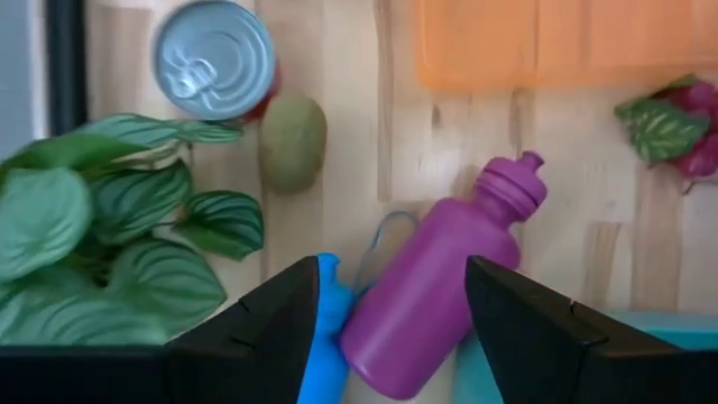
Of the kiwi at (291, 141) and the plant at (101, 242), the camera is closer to the plant.
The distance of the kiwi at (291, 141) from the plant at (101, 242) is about 12 cm.
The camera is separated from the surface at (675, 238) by 31 cm.
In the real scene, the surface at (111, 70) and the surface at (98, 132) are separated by 11 cm, point to point.
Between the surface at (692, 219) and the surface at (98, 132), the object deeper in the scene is the surface at (692, 219).
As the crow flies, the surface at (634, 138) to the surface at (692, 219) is 9 cm.
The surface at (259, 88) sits 26 cm from the camera.
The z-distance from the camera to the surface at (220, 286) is 21 cm.
